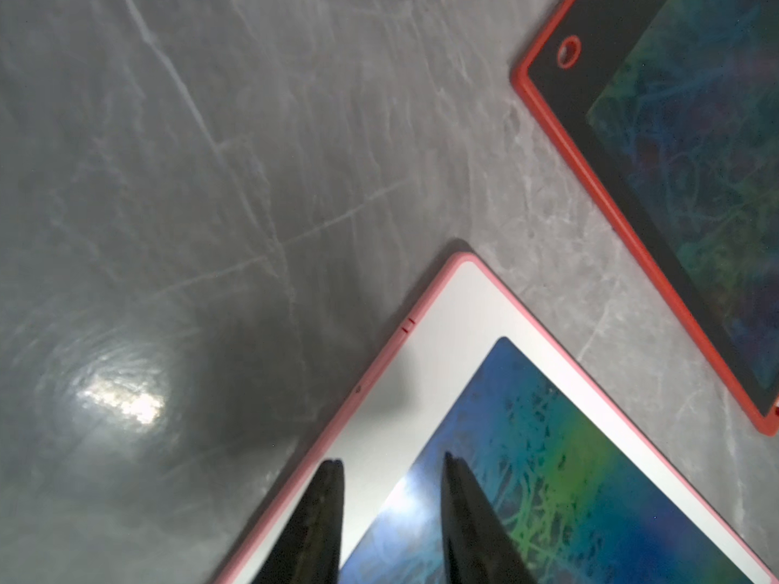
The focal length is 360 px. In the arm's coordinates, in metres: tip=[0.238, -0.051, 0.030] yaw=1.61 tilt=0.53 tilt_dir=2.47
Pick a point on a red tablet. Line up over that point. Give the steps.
Red tablet: pixel (680, 80)
Going straight down, the gripper lands at: (383, 437)
Error right in the picture: about 0.120 m
Error up in the picture: about 0.115 m
Picture right, in the arm's axes = (cos(yaw), sin(yaw)) = (cos(1.61), sin(1.61)) = (-0.039, 0.999)
Picture up, in the arm's axes = (-sin(yaw), cos(yaw)) = (-0.999, -0.039)
Move = error right * picture right + error up * picture up = 0.120 * (-0.039, 0.999) + 0.115 * (-0.999, -0.039) = (-0.120, 0.115) m
Goal = tip + move = (0.238, -0.051) + (-0.120, 0.115) = (0.118, 0.064) m
Length of the move = sqrt((-0.120)^2 + 0.115^2) = 0.166 m
Lined up already (within 0.02 m)? 0.166 >= 0.02, so no
